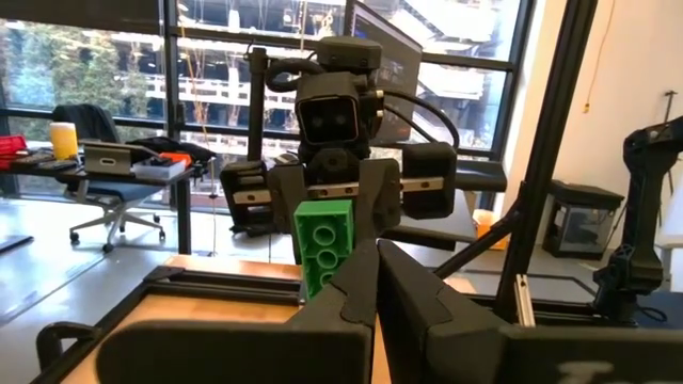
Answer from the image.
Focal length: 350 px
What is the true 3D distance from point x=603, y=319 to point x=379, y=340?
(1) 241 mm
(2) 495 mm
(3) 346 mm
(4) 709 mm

(2)

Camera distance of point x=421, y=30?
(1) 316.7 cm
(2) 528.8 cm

(1)

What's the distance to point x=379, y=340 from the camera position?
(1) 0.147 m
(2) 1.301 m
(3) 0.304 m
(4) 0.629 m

(4)

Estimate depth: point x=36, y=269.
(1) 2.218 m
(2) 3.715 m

(1)

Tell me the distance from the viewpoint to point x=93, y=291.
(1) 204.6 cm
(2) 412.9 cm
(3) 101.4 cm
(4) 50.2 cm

(1)

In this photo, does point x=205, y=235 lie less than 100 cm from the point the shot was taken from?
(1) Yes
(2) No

(2)

